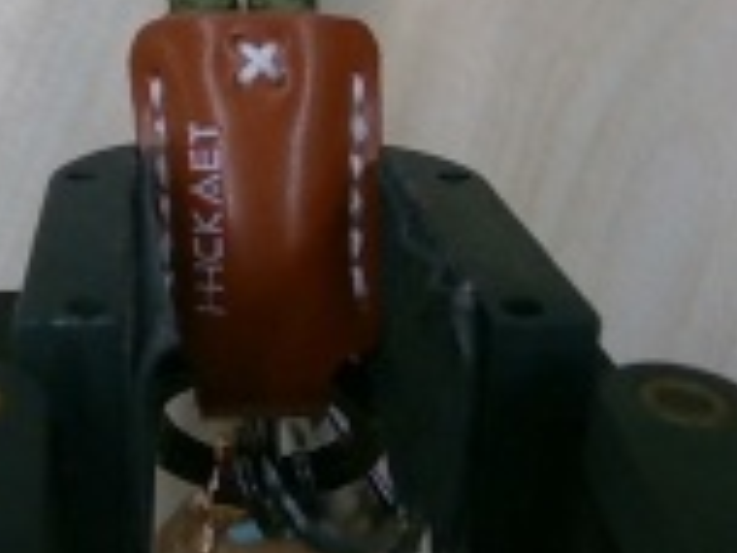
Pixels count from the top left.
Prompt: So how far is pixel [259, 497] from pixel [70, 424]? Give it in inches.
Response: around 0.9 in

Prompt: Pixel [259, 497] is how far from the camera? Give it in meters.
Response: around 0.093 m

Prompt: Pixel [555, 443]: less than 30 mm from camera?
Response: no

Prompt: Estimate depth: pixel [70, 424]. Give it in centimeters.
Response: around 7.4 cm

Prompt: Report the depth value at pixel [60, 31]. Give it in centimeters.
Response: around 12.9 cm

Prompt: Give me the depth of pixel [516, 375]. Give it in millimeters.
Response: around 78 mm

